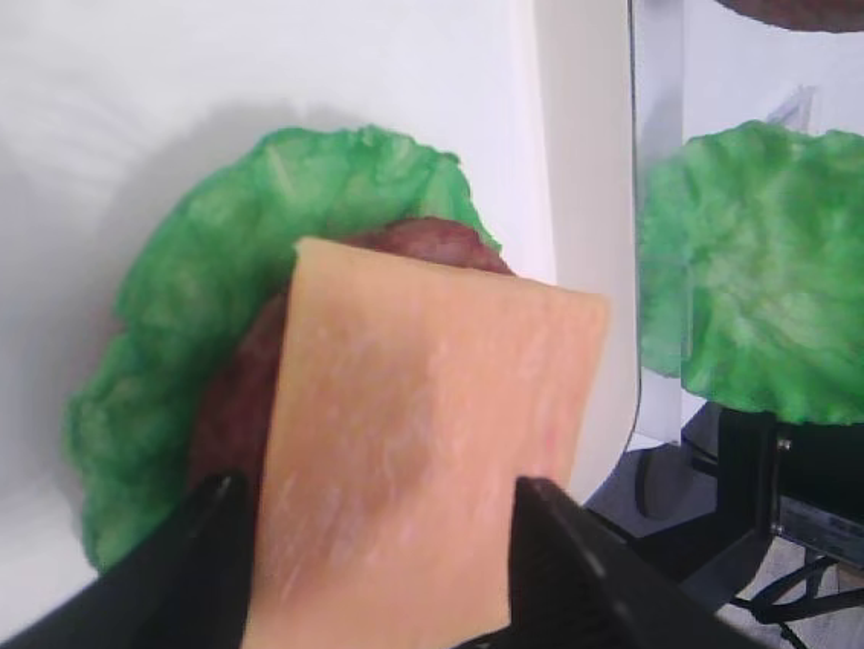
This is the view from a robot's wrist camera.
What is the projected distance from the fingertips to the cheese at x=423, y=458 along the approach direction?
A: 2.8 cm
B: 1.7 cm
B: 1.7 cm
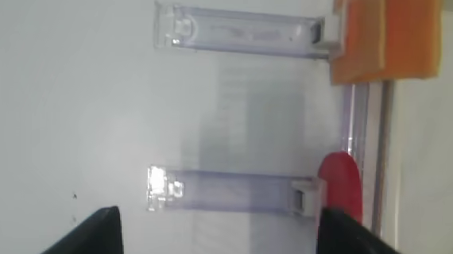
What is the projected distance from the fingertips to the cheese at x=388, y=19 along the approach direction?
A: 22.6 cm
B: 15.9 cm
B: 15.9 cm
